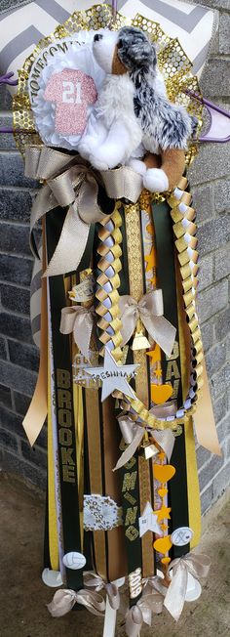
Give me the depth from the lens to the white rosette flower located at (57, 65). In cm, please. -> 128.0 centimetres
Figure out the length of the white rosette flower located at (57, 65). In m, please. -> 0.176 metres
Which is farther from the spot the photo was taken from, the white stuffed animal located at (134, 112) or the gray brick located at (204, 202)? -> the gray brick
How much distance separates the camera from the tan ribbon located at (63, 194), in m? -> 1.302 metres
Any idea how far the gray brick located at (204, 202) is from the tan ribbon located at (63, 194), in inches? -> 22.8 inches
